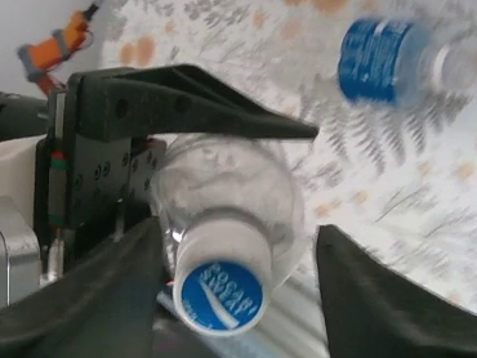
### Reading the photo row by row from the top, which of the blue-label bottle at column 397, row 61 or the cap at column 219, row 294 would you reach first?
The blue-label bottle

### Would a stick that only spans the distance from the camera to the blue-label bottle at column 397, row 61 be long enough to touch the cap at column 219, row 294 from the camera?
Yes

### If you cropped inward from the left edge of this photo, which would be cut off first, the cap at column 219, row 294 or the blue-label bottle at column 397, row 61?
The cap

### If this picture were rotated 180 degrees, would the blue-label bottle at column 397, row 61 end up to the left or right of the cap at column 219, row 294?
Left

